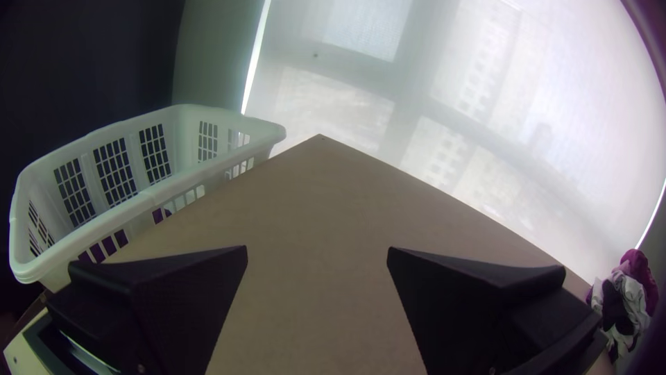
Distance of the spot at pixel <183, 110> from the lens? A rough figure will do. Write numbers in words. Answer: fifty-nine centimetres
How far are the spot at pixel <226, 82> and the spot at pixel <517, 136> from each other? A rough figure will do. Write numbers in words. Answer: one hundred three centimetres
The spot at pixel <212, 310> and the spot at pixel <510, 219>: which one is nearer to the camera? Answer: the spot at pixel <212, 310>
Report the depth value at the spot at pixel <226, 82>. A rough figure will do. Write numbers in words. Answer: eighty-four centimetres
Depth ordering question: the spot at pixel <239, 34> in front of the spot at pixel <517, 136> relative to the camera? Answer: no
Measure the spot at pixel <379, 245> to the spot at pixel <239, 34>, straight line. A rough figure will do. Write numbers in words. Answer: eighty-six centimetres
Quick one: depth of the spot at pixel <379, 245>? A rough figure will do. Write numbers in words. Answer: thirty-one centimetres
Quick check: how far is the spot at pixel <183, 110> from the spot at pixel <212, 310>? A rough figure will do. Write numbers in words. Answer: sixty-eight centimetres
